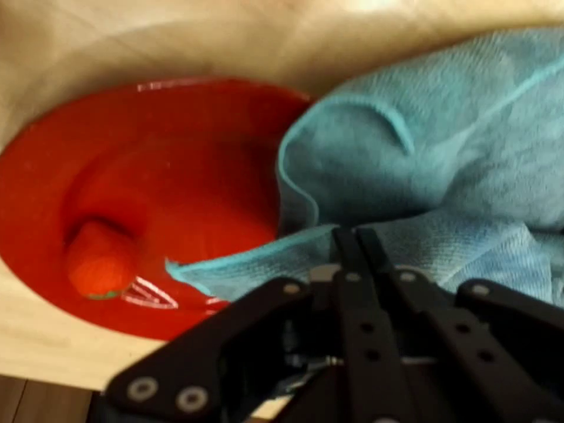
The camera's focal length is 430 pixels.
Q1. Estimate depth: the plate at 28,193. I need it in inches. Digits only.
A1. 8.8

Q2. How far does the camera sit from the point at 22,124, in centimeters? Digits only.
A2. 21.8

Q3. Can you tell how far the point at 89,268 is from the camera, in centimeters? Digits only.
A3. 24.9

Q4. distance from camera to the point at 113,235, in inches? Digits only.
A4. 10.2

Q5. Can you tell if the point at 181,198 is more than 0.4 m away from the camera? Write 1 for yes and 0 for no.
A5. 0

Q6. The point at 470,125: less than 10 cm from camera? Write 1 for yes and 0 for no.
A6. 0

